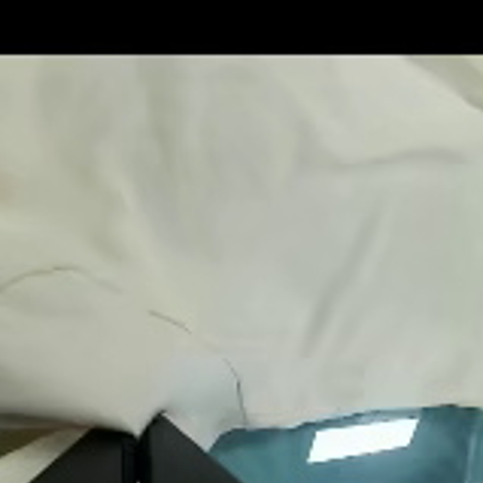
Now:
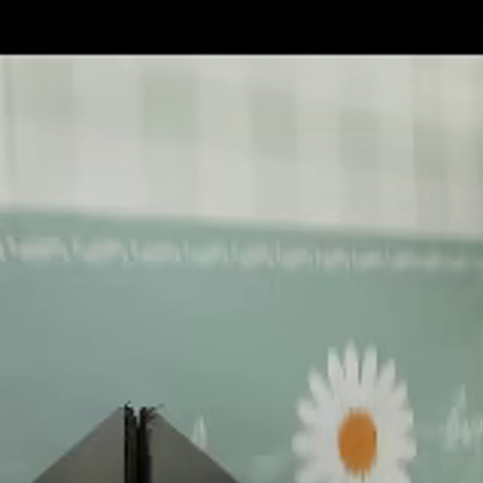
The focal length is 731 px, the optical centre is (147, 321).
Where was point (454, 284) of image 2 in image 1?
out of view
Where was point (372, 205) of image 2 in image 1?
out of view
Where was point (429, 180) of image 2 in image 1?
out of view
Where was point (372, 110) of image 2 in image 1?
out of view
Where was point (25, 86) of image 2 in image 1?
out of view
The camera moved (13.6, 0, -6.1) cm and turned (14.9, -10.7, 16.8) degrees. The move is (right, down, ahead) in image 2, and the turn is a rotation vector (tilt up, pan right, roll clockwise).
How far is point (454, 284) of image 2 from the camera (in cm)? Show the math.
In image 1: out of view, so can't triangulate
Depth ≈ 53.8 cm
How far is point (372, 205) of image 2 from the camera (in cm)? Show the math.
In image 1: out of view, so can't triangulate
Depth ≈ 49.0 cm
